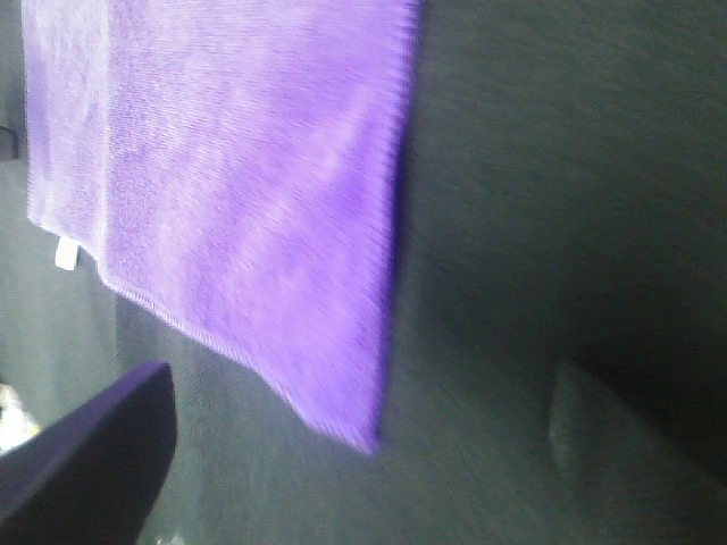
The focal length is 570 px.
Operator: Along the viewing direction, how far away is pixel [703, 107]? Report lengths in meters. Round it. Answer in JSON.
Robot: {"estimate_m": 0.08}
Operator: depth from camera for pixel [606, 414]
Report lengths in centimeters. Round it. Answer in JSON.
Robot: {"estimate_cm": 10}
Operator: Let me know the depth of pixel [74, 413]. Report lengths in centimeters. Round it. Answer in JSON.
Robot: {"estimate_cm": 9}
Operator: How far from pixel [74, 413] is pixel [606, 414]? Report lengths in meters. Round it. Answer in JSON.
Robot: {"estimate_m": 0.09}
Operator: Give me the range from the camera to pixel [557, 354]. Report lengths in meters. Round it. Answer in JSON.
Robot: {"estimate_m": 0.11}
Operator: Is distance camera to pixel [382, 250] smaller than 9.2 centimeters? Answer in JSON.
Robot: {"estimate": false}
